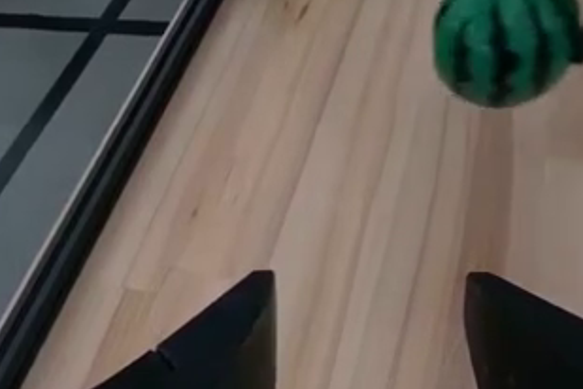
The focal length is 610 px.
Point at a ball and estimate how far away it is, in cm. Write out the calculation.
Location: (506, 33)
Edge pixels: (434, 31), (580, 31)
Apparent size = 580 - 434 = 146 px
Actual size: about 5.4 cm
Distance from the camera = focal length * actual size / apparent size = 610 * 5.4 / 146 = 22.6 cm
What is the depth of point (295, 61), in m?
0.501
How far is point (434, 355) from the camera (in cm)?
34.3
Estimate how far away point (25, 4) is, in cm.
217.2
